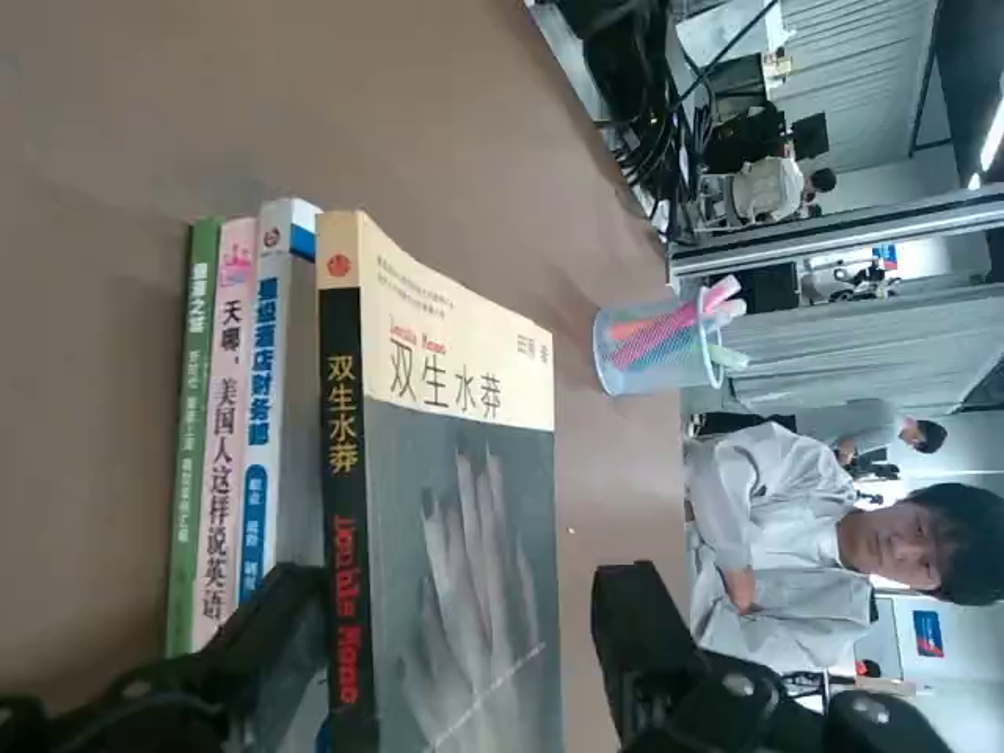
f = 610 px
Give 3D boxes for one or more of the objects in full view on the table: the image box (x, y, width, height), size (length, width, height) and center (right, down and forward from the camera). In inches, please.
1. pink book: [191, 218, 66, 433]; [4.9, 0.2, 1.1]; [-3.5, 0.6, 7.2] in

